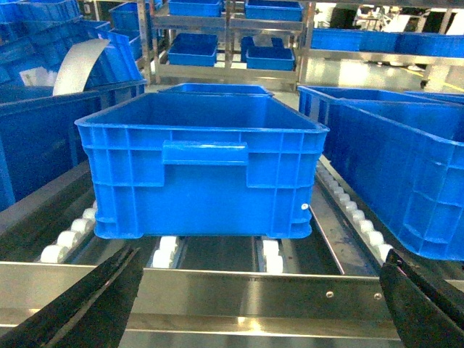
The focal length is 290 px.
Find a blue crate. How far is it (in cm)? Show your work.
Location: (185, 164)
Endpoints: (90, 165), (315, 164)
Apparent size = √((315 - 90)² + (165 - 164)²) = 225 px
Real size ≈ 28.7 cm
Depth = focal length · real size / apparent size = 290 · 28.7 / 225 = 37.0 cm
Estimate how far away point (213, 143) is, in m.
0.352
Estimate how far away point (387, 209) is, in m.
0.467
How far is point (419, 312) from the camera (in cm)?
8.2
